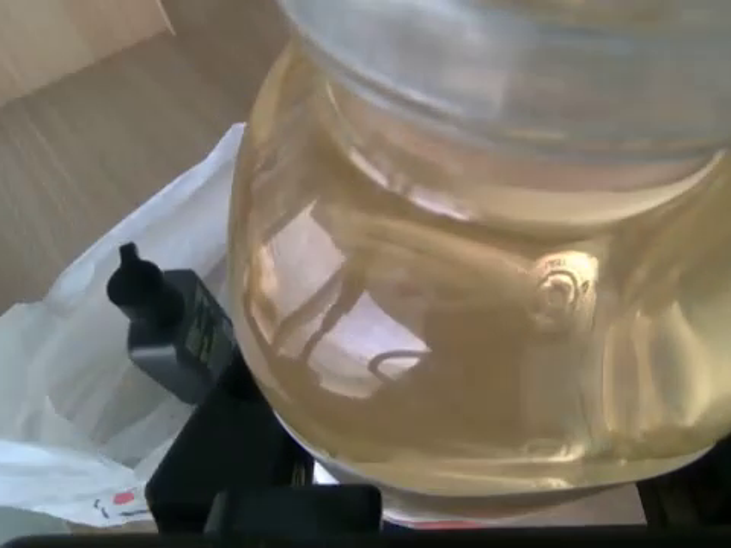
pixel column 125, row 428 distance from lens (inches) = 15.9
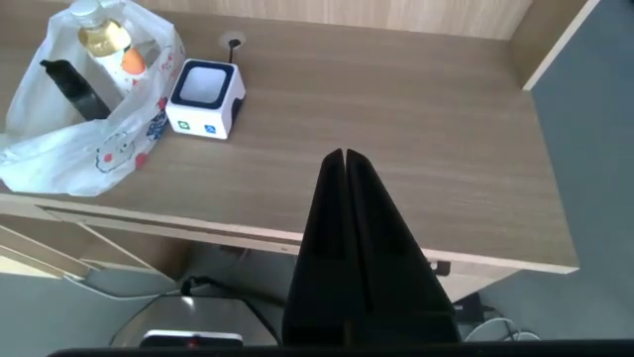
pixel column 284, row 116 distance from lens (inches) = 21.9
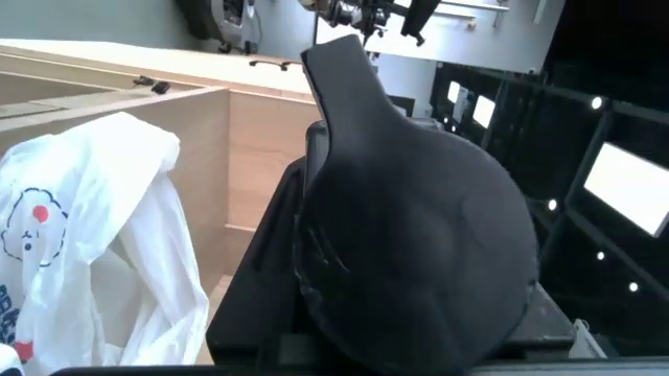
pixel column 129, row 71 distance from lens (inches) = 29.0
